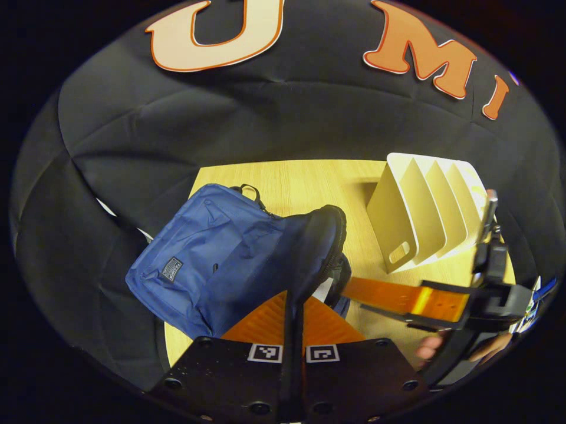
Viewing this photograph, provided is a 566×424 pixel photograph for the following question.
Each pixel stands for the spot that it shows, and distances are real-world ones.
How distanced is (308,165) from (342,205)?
8.08 inches

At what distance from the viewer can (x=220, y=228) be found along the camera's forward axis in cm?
34.0

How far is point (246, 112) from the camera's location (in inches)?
16.22

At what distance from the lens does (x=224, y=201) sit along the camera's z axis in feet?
1.223

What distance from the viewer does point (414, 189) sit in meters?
0.379

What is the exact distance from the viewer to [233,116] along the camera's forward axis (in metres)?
0.420

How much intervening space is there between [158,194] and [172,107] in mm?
367

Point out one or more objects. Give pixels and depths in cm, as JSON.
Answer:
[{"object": "wooden table", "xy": [296, 176], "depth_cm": 57.7}, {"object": "blue schoolbag", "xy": [214, 259], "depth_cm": 30.3}, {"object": "cream bookshelf", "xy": [427, 215], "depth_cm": 33.4}]

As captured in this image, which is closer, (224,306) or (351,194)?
(224,306)

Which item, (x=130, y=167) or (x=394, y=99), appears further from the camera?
(x=130, y=167)

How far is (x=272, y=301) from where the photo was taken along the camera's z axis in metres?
0.119

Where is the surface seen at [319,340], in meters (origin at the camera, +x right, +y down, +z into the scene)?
(0.018, 0.073, 0.073)

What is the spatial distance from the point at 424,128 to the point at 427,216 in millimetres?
365

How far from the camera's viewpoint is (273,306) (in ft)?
0.369

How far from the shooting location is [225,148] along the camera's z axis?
53.6 cm

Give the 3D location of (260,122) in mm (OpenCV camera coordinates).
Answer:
(-60, -271, 451)

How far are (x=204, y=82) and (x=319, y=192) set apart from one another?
457 millimetres

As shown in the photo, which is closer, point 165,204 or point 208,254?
point 208,254
